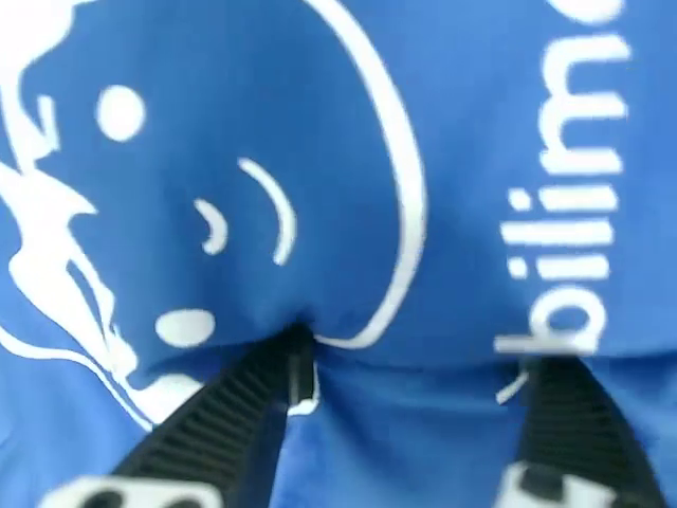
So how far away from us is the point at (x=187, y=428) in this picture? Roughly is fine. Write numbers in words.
Nine centimetres.
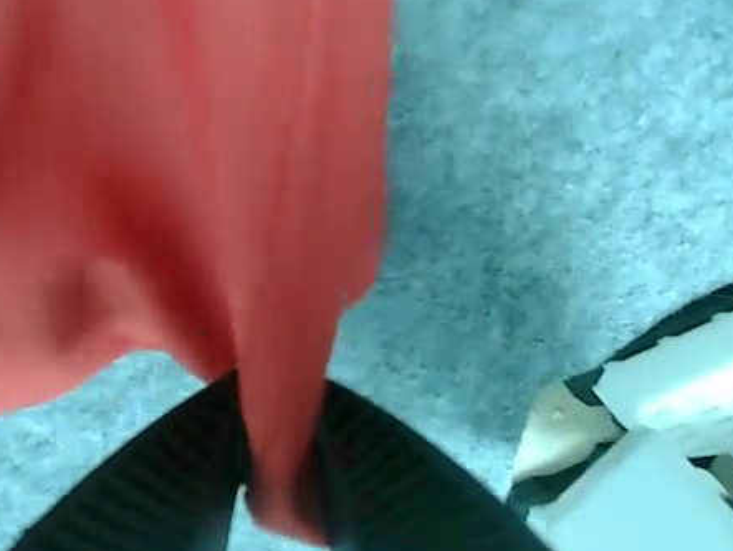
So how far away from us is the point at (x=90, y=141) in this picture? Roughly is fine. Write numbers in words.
Twelve centimetres.
